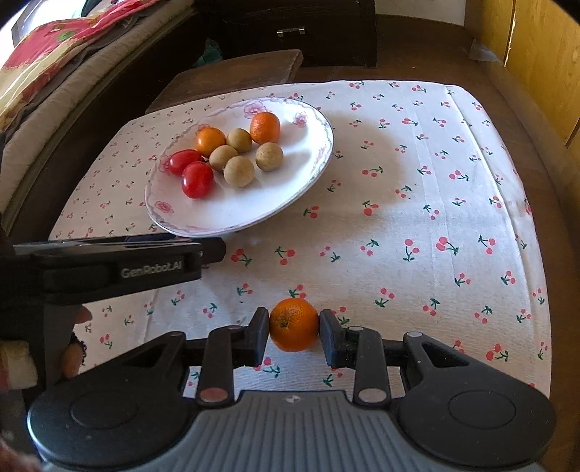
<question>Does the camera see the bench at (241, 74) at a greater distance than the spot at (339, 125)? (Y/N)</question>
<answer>Y.</answer>
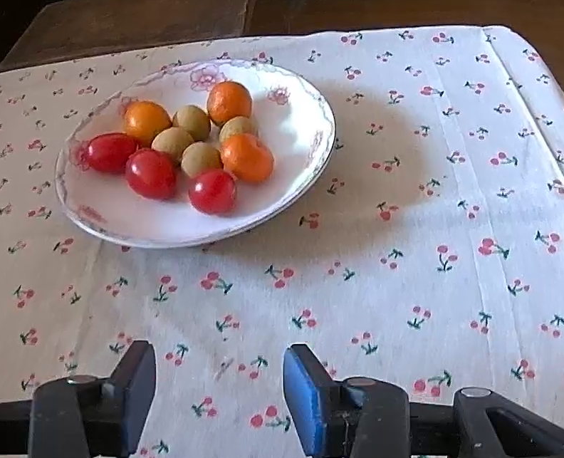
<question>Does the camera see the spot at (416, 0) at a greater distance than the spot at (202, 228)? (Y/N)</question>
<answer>Y.</answer>
